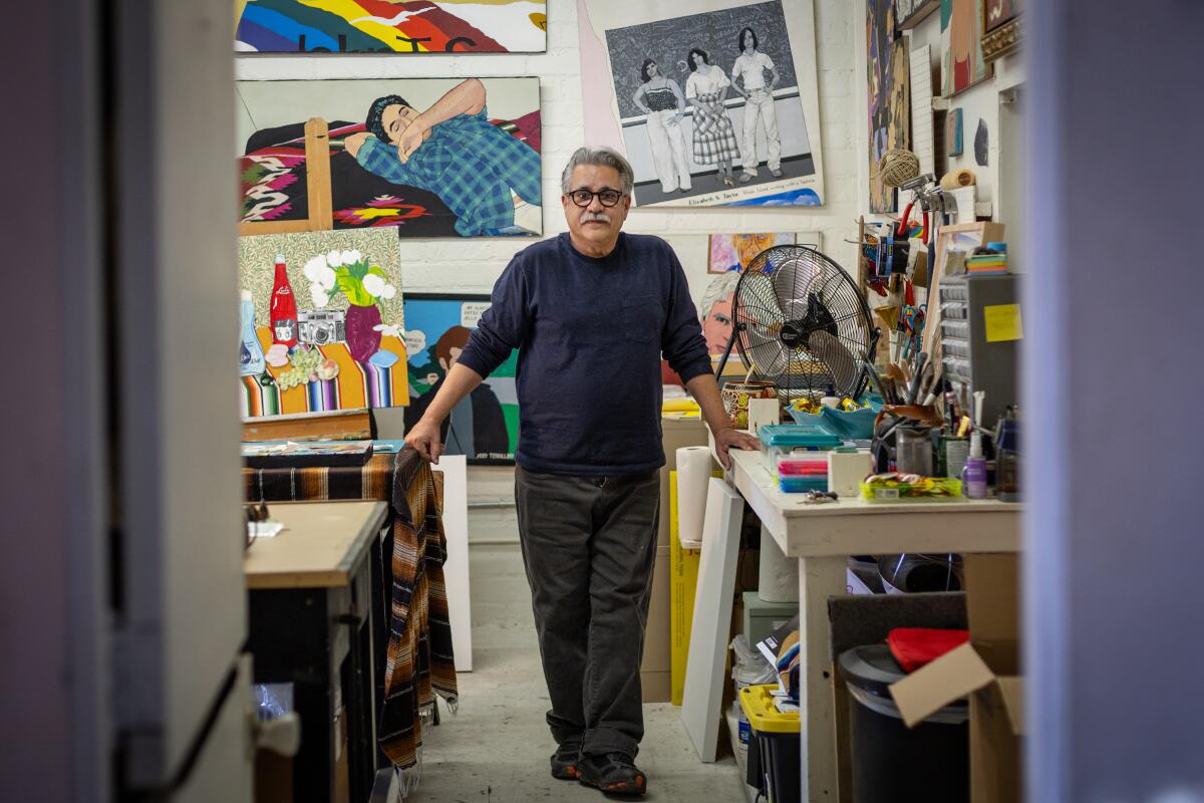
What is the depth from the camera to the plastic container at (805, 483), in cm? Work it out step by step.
Opposite edges: (777, 484), (827, 483)
Real span across the view ≈ 11.5 cm
Apparent span = √((827 - 777)² + (484 - 483)²) = 50 px
Focal length ≈ 1220 px
Distance from the camera = focal length × real span / apparent span = 1220 × 11.5 / 50 = 280.6 cm
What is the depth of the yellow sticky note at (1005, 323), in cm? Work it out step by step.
Opposite edges: (1002, 304), (1002, 342)
Real span across the view ≈ 9.1 cm
Apparent span = 342 - 304 = 38 px
Distance from the camera = focal length × real span / apparent span = 1220 × 9.1 / 38 = 292.2 cm
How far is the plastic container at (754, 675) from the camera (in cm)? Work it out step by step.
Opposite edges: (738, 634), (745, 750)
Real span across the view ≈ 32.3 cm
Apparent span = √((745 - 738)² + (750 - 634)²) = 116 px
Distance from the camera = focal length × real span / apparent span = 1220 × 32.3 / 116 = 339.7 cm
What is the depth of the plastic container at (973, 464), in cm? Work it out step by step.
Opposite edges: (972, 431), (975, 499)
Real span across the view ≈ 14.9 cm
Apparent span = √((975 - 972)² + (499 - 431)²) = 68 px
Distance from the camera = focal length × real span / apparent span = 1220 × 14.9 / 68 = 267.3 cm
